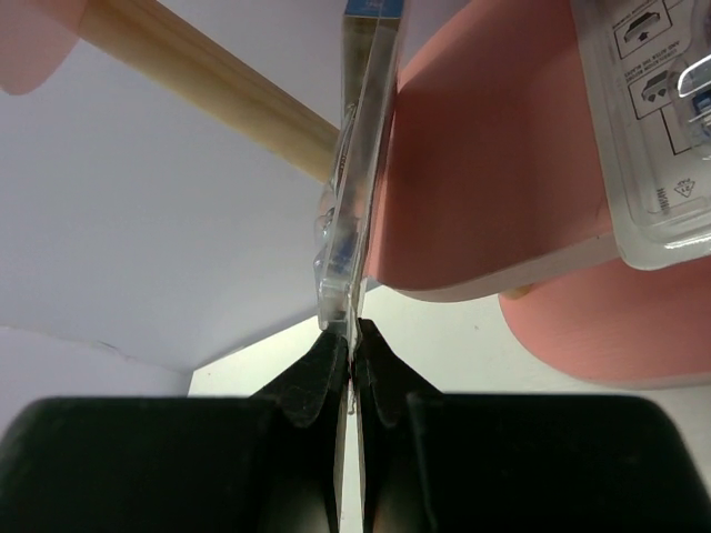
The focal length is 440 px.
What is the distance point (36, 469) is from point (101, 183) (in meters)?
0.445

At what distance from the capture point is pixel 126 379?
0.829 m

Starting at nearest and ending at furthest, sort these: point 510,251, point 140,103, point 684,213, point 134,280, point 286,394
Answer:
1. point 286,394
2. point 684,213
3. point 510,251
4. point 140,103
5. point 134,280

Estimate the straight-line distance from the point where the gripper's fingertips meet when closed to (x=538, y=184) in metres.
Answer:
0.084

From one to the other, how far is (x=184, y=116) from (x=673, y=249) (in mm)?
327

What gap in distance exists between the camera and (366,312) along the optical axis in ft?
1.725

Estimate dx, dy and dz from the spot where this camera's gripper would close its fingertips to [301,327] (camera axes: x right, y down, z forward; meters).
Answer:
(-0.071, 0.070, 0.477)

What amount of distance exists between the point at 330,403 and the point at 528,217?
0.105m

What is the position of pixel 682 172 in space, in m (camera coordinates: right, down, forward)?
(0.090, -0.025, 0.118)

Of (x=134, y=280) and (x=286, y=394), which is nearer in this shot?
(x=286, y=394)

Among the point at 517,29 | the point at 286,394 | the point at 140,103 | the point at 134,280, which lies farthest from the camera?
the point at 134,280

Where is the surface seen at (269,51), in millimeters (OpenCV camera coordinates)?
(-55, -140, 286)

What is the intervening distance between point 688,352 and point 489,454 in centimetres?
27.7

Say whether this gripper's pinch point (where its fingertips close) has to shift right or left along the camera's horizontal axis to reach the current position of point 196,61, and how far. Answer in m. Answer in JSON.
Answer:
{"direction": "left", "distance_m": 0.065}

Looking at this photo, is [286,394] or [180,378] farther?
[180,378]

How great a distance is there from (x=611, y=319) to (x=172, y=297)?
0.534 metres

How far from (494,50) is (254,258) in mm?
363

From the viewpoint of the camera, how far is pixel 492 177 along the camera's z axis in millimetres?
175

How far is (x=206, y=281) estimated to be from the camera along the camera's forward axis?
1.853 feet

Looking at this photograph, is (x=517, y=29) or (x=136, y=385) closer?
(x=517, y=29)

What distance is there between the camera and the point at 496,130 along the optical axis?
185 mm

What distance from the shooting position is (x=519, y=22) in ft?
0.664

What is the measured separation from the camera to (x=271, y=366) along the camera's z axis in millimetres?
646

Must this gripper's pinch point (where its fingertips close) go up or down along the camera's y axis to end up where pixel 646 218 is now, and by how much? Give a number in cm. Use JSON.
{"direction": "up", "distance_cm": 3.2}

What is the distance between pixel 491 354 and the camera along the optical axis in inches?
14.56

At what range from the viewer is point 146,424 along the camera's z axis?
0.032 m

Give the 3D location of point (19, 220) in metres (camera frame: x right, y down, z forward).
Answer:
(-0.364, -0.049, 0.471)
